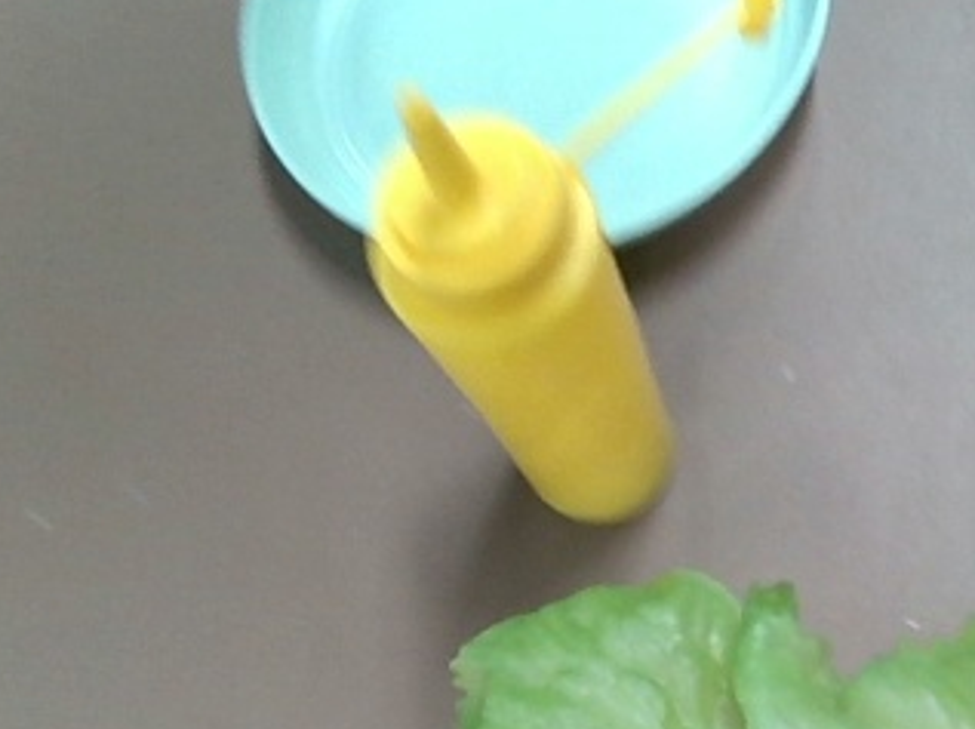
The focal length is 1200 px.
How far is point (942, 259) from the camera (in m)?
0.375
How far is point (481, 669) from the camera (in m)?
0.202
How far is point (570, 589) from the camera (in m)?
0.359
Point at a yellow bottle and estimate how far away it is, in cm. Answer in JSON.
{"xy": [487, 253], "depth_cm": 22.2}
